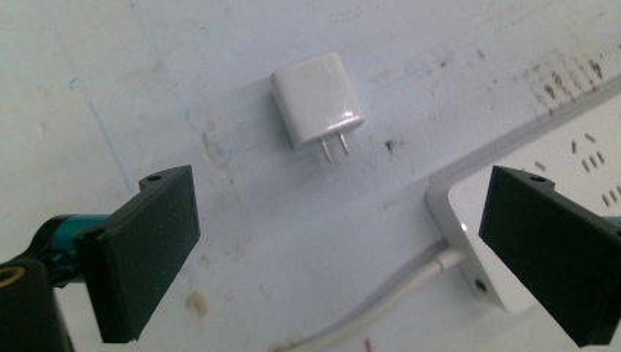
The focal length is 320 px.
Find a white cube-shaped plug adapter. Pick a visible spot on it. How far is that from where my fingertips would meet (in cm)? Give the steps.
Where the fingertips would meet: at (339, 194), depth ≈ 11.2 cm
White cube-shaped plug adapter: at (311, 87), depth ≈ 19.9 cm
Ahead = object depth − fingertip depth = 19.9 − 11.2 = 8.7 cm
Right of the fingertips ≈ -0.9 cm
Down from the fingertips ≈ -6.2 cm
Straight-line distance = √(ahead² + right² + down²) = √(8.7² + (-0.9)² + (-6.2)²) = 10.7 cm
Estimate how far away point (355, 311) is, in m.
0.204
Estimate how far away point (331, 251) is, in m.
0.208
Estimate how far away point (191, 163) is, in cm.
20.7
